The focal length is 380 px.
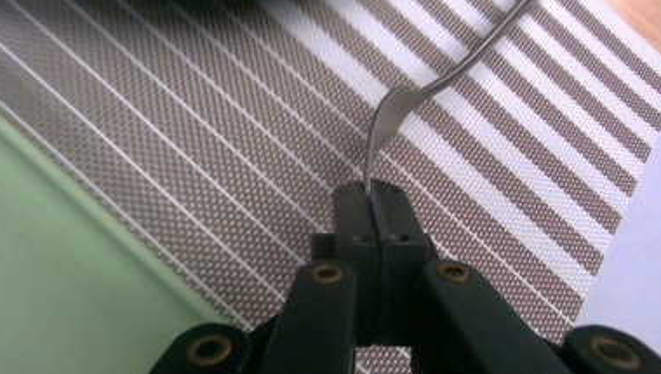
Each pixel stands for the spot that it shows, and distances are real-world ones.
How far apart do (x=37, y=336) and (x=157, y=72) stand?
83 millimetres

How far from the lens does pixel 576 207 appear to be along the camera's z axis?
0.511ft

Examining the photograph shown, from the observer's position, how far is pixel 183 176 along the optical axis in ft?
0.39

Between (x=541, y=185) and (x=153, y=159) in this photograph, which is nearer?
(x=153, y=159)

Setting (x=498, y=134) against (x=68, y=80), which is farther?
(x=498, y=134)

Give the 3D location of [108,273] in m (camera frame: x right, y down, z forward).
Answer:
(-0.060, 0.024, 0.102)

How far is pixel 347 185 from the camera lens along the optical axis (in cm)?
12.6

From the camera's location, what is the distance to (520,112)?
0.527 feet

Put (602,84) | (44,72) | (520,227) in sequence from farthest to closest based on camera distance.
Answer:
(602,84) → (520,227) → (44,72)

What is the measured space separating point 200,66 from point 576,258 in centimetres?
15.9

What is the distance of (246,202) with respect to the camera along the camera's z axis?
0.395 ft

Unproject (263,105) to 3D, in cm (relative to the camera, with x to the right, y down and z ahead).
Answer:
(-2.3, -2.8, 13.1)

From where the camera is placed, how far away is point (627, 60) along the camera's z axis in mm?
190

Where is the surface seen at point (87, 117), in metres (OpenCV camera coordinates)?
(-0.074, -0.021, 0.115)

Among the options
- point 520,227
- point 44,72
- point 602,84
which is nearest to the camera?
point 44,72

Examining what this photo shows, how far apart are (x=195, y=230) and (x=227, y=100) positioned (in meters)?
0.04

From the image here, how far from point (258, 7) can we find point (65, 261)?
0.344 feet

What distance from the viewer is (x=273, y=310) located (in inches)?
4.49

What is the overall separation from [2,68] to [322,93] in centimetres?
9.8

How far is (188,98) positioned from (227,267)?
5.7 centimetres

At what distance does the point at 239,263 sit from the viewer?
11.5cm

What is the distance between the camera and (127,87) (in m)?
0.12
